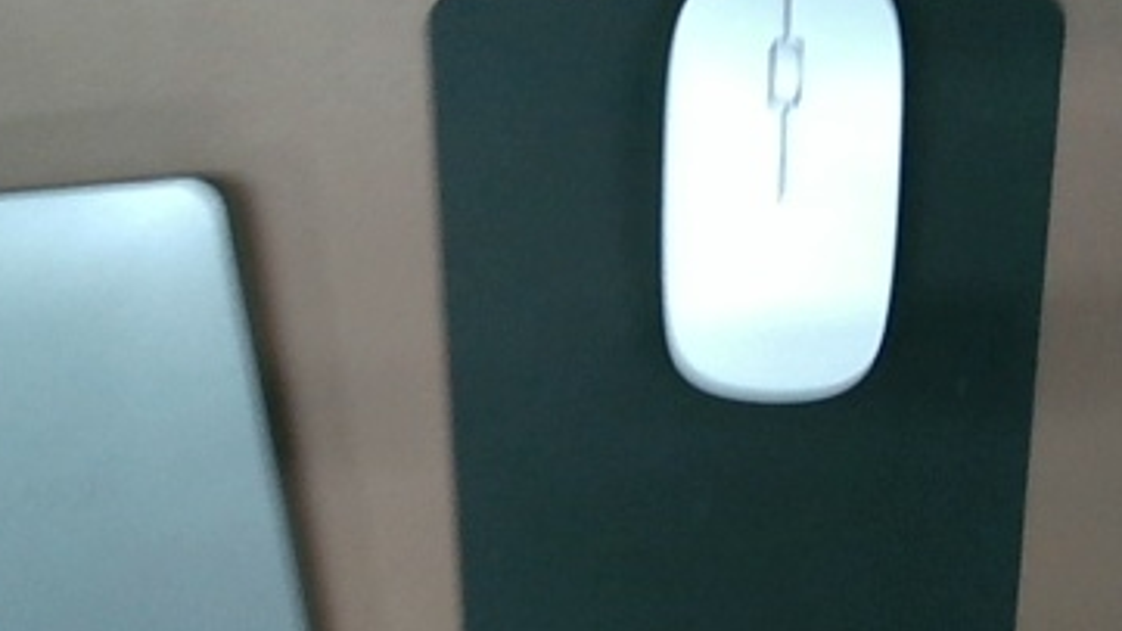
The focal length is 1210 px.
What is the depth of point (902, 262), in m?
0.33
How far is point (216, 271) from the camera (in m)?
0.33
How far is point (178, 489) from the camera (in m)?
0.35
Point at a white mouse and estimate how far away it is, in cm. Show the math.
Location: (784, 91)
Opposite edges: (662, 174), (895, 182)
Size in the image = √((895 - 662)² + (182 - 174)²) = 233 px
Real size ≈ 5.8 cm
Depth = focal length × real size / size in the image = 1210 × 5.8 / 233 = 30.1 cm
